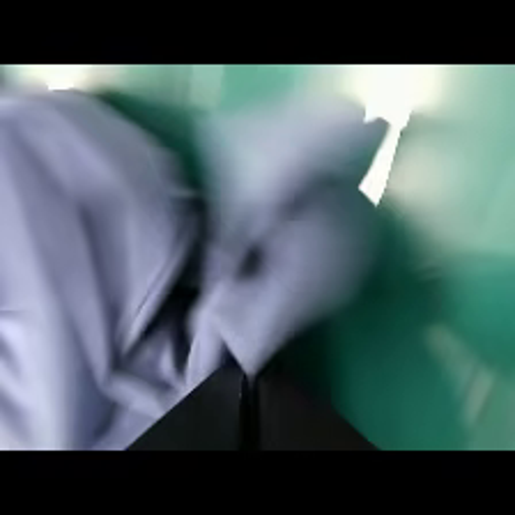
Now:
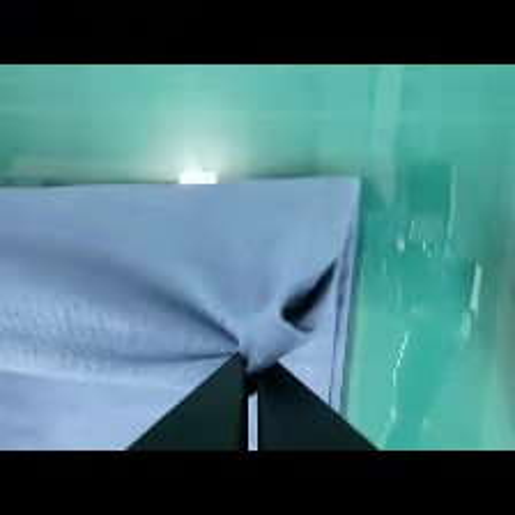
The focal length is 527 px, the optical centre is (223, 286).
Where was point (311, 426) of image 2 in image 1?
on the gripper
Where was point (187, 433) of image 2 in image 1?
on the gripper
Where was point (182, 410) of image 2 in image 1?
on the gripper
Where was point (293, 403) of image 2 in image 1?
on the gripper
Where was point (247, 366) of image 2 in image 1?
on the gripper
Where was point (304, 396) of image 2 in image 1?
on the gripper
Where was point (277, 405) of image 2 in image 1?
on the gripper
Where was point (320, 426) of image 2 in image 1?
on the gripper
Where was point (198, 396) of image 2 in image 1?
on the gripper
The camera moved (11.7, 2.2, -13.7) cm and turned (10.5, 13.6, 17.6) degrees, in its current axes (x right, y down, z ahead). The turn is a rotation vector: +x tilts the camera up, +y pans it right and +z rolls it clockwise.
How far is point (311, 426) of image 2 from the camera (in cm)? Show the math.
Match in image 1: it moves with the camera, so can't triangulate
Depth by eye ≈ 11.3 cm
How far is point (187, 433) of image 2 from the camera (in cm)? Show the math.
Match in image 1: it moves with the camera, so can't triangulate
Depth by eye ≈ 11.0 cm
